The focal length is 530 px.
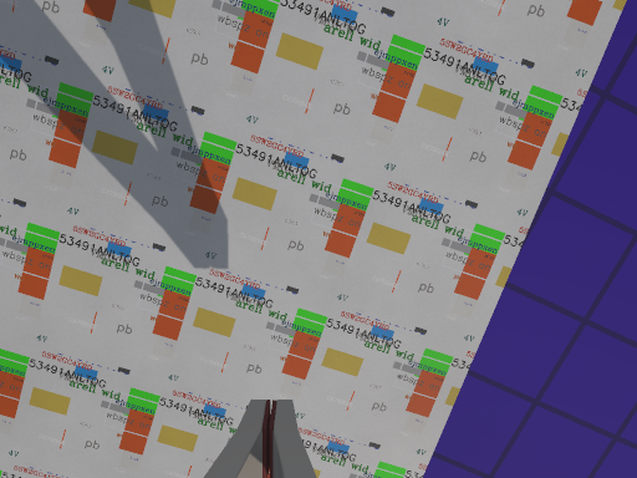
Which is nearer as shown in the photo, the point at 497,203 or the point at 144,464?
the point at 497,203

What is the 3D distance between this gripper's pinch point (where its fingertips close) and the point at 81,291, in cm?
9.3

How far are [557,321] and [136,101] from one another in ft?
0.572

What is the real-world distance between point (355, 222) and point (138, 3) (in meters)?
0.104

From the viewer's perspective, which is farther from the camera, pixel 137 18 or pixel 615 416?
pixel 615 416

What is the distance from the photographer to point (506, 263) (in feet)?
0.646

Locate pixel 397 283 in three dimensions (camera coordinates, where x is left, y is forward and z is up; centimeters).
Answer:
(-2.9, 19.8, -1.6)

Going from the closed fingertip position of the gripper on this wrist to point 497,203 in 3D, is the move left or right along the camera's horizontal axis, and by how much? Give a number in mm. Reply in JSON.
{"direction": "right", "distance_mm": 78}

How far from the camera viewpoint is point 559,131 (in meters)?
0.187

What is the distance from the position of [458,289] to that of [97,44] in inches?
6.06

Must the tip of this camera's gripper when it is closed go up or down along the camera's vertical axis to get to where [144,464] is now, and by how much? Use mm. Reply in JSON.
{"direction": "down", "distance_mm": 36}

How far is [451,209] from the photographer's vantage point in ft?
0.631

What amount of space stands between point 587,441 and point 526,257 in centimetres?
8.2

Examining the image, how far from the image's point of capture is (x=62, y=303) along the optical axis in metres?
0.198

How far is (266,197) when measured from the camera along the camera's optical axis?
0.191 m

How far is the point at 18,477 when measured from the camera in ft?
0.699

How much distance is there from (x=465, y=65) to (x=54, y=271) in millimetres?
165

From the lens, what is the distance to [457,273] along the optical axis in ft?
0.648

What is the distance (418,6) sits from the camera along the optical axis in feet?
0.583

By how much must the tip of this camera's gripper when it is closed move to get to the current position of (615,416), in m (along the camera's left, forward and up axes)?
(-0.132, 0.057, -0.016)

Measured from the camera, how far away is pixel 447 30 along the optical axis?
179 millimetres

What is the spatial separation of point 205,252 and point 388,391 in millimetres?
89

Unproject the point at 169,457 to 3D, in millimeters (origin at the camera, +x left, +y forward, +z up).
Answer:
(59, 212, -87)

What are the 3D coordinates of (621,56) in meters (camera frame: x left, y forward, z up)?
(-0.104, 0.182, 0.063)
